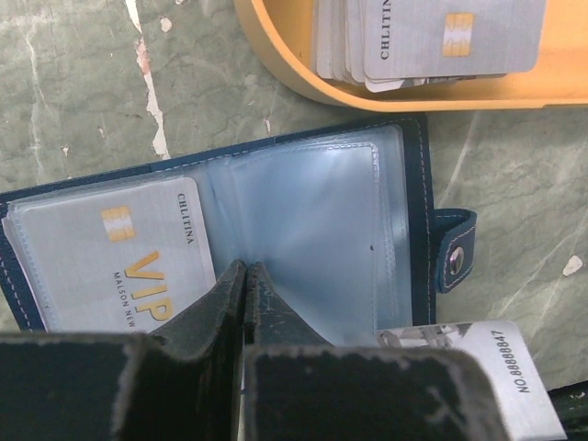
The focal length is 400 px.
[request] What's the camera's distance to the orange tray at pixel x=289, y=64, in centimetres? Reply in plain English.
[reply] Measured from the camera, the orange tray at pixel x=289, y=64 is 9.3 cm away.
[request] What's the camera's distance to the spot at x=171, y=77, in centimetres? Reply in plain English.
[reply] Measured from the camera, the spot at x=171, y=77 is 12.7 cm away.
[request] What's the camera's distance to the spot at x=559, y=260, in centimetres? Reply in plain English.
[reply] Measured from the camera, the spot at x=559, y=260 is 19.1 cm away.
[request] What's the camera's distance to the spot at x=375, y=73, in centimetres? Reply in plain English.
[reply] Measured from the camera, the spot at x=375, y=73 is 11.1 cm away.
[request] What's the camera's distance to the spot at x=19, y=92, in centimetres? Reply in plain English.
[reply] Measured from the camera, the spot at x=19, y=92 is 11.7 cm away.
